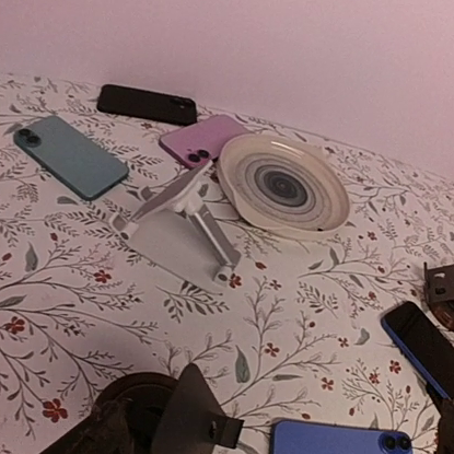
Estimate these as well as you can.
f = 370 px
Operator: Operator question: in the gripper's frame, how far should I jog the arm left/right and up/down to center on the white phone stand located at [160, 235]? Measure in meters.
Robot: Go 0.120 meters left and 0.061 meters down.
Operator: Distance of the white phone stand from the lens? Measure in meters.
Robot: Somewhere near 0.351 meters.
